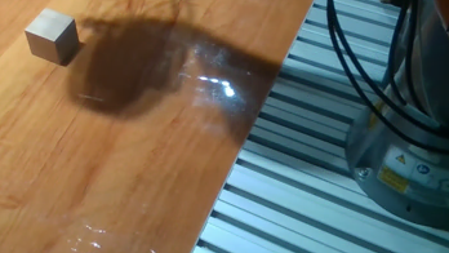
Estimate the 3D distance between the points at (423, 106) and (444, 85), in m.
0.032
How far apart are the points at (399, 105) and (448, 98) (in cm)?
5.6
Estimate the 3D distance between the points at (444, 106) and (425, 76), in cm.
3.9
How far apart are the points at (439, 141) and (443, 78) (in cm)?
7.3
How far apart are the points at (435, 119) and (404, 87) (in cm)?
5.0
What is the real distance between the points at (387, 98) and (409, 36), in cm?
7.8
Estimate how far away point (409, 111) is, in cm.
68.4
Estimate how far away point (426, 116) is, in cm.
67.0
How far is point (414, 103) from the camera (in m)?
0.678
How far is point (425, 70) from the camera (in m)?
0.677
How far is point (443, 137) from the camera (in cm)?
66.7
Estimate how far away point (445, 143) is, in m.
0.672
